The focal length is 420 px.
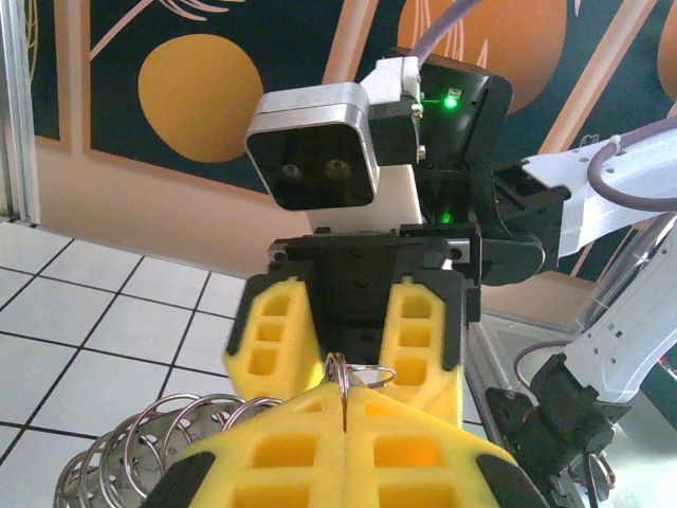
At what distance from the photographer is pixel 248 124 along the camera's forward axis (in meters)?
0.61

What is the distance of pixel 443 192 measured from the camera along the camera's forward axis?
24.5cm

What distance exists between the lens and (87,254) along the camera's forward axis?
58.9 cm

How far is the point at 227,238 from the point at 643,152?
58.4cm

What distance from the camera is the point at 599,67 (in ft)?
1.92

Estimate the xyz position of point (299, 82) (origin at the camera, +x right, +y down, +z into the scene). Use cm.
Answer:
(-5.1, -24.5, 58.6)

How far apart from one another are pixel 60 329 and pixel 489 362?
597 mm

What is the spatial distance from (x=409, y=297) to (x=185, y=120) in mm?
561

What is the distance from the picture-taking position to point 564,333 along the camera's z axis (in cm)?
81.3

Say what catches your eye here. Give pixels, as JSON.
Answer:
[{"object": "keyring", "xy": [345, 373]}]

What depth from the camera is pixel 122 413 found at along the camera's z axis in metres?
0.41

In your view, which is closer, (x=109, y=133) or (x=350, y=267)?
(x=350, y=267)

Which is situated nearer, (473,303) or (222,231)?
(473,303)

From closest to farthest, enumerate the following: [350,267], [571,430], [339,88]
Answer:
[339,88]
[350,267]
[571,430]

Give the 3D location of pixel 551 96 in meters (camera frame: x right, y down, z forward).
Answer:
(0.313, -0.232, 0.603)

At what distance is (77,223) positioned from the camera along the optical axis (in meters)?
0.69

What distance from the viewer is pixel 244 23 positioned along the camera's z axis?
1.790 ft

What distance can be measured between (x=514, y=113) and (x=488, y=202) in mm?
444
